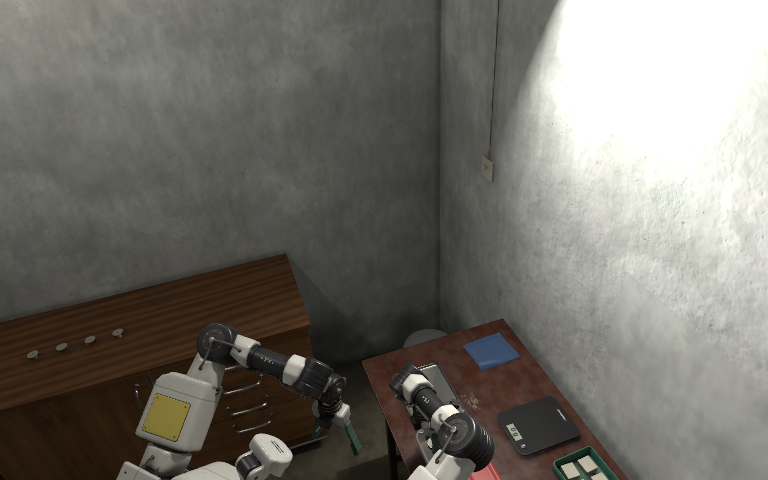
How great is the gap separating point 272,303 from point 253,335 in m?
0.183

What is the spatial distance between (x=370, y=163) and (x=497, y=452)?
1284 mm

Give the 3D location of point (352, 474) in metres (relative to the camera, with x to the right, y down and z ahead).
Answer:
(-0.143, 1.064, 2.483)

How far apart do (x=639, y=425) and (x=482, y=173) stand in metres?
1.016

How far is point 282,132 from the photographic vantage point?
2191mm

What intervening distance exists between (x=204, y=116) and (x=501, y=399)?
4.882 ft

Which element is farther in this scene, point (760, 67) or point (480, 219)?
point (480, 219)

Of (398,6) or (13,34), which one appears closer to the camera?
(13,34)

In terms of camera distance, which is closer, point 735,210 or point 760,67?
point 760,67

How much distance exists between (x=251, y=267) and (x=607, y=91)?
64.60 inches

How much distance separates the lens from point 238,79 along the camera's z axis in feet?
6.644

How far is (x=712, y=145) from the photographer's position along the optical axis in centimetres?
110.1

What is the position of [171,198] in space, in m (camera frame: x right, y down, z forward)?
(-0.848, -0.166, 2.185)

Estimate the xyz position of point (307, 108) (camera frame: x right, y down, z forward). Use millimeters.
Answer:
(-304, -522, 2173)

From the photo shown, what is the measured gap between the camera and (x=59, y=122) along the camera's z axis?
190.2cm

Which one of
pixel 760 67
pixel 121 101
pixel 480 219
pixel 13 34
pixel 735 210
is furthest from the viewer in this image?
pixel 480 219

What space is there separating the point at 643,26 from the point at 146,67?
1566mm

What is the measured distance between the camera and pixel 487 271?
7.563 ft

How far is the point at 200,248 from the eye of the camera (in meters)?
2.347

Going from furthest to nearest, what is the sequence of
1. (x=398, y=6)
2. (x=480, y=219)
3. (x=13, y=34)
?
(x=480, y=219), (x=398, y=6), (x=13, y=34)

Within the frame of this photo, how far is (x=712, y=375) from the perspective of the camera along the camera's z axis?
1246mm

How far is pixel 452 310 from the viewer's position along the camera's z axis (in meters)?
2.848

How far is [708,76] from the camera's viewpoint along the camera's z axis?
107.3 cm
